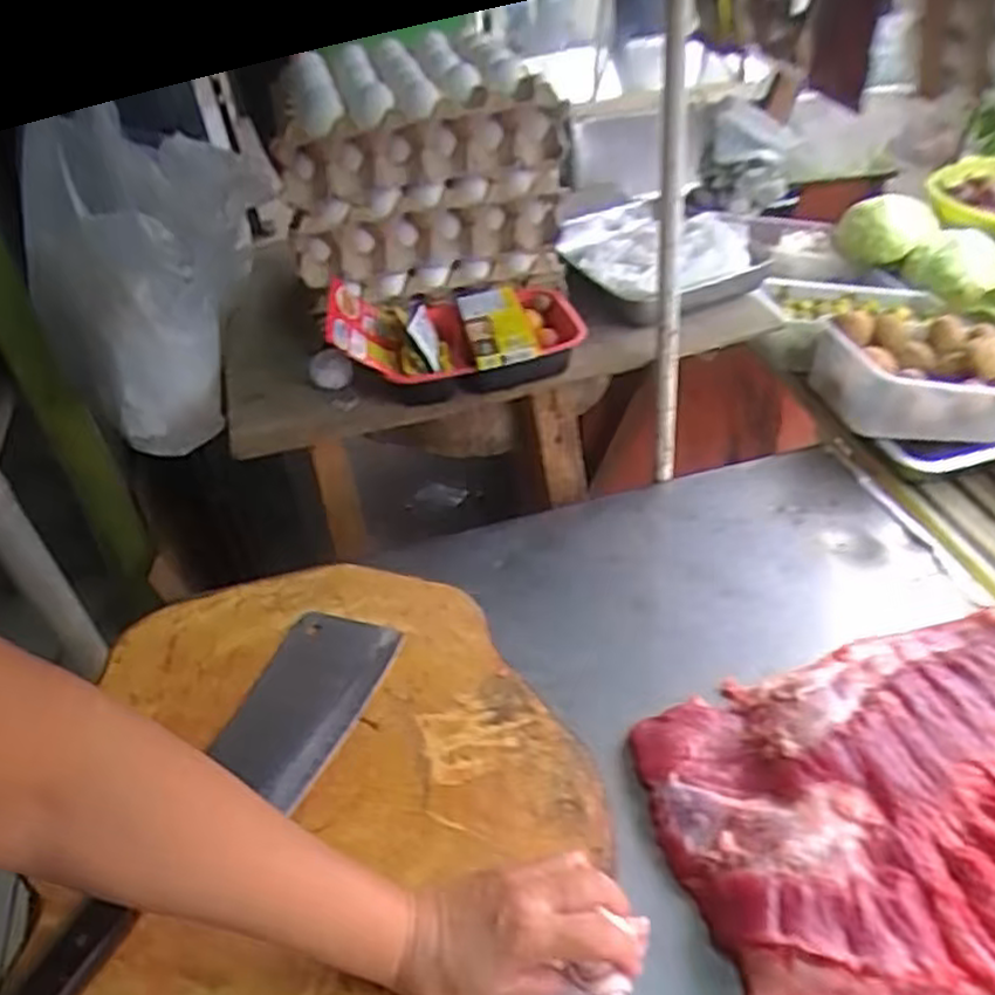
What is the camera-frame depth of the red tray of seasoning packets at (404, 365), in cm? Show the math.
Edge pixels: (323, 327), (587, 337)
Actual size parallel to the image plane ~ 27.9 cm
Size in the image = sqrt((587 - 323)**2 + (337 - 327)**2) = 264 px
Focal length ~ 870 px
Distance = focal length * actual size / size in the image = 870 * 27.9 / 264 = 91.9 cm
